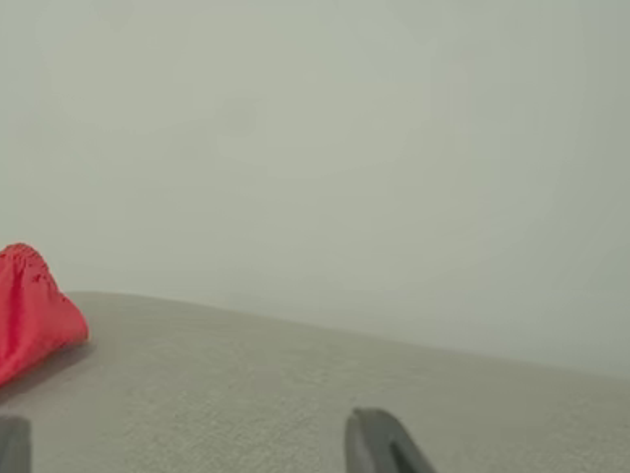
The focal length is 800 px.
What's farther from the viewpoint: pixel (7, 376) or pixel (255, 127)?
pixel (255, 127)

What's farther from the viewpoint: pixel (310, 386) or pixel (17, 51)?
pixel (17, 51)

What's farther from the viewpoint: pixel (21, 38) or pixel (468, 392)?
pixel (21, 38)

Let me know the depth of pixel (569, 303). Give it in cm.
~59.6 centimetres

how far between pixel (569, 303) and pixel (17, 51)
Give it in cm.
~59.5 centimetres

